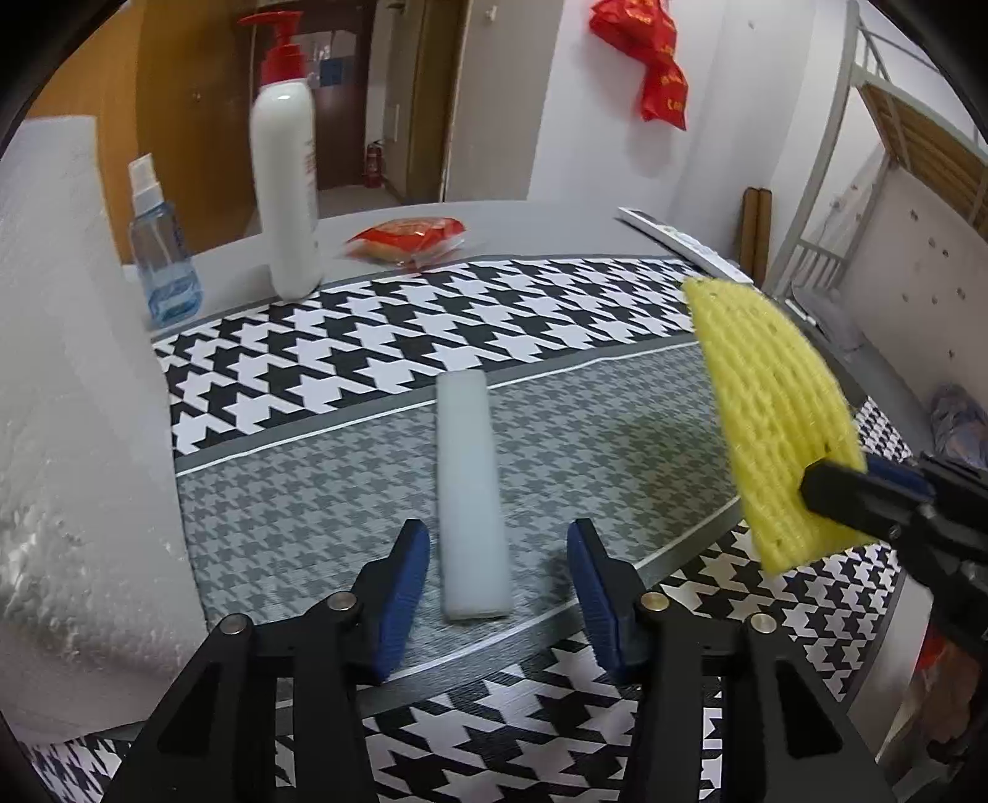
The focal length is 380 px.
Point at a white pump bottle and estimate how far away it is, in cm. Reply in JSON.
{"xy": [288, 186], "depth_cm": 15.9}
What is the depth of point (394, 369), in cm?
18.4
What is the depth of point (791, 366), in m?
0.10
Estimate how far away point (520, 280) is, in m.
0.26
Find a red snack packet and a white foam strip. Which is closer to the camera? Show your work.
Red snack packet: at (408, 238), depth ≈ 24.4 cm
White foam strip: at (470, 495), depth ≈ 13.7 cm
Depths: 13.7 < 24.4
Answer: white foam strip
